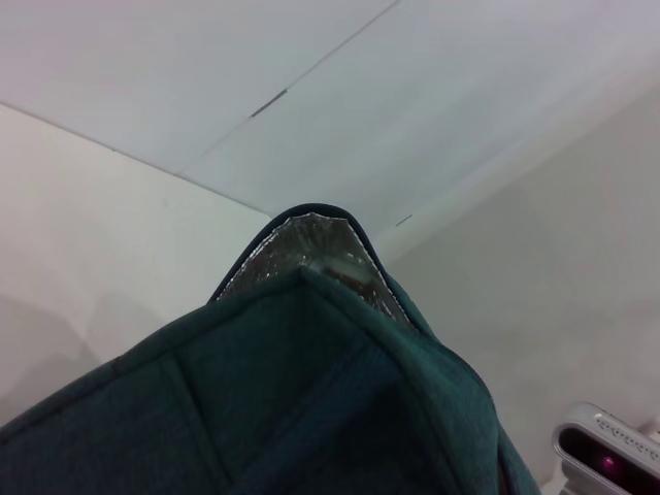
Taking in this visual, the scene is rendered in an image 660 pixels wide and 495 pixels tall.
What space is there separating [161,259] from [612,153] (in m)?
1.406

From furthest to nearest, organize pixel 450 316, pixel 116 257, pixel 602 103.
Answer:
pixel 450 316, pixel 602 103, pixel 116 257

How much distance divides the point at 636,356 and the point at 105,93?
1483 millimetres

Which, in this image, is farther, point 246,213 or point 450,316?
point 450,316

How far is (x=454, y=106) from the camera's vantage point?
3.000 feet

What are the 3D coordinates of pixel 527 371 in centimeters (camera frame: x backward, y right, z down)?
(-162.1, 52.2, 31.2)

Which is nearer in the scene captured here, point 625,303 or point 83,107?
point 83,107

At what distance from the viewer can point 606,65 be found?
1151 millimetres

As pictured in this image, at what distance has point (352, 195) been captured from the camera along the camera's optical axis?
1.010 metres

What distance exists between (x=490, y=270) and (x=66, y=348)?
56.32 inches

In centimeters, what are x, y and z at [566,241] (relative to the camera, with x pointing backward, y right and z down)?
(-161.4, 61.9, -2.2)

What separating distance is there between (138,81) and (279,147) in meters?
0.249

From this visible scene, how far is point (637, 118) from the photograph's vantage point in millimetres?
1589

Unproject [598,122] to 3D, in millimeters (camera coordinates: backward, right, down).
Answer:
(-1556, 674, -315)

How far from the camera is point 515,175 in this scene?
1596mm

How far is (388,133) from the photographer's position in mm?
865

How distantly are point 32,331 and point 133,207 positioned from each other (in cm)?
20.9

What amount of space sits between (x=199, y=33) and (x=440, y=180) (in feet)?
2.683

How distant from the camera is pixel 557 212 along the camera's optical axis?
5.325 ft

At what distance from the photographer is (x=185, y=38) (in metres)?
0.478

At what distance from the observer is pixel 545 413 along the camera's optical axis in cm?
161.1

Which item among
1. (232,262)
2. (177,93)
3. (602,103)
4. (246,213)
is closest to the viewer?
(177,93)

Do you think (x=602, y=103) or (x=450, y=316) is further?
(x=450, y=316)
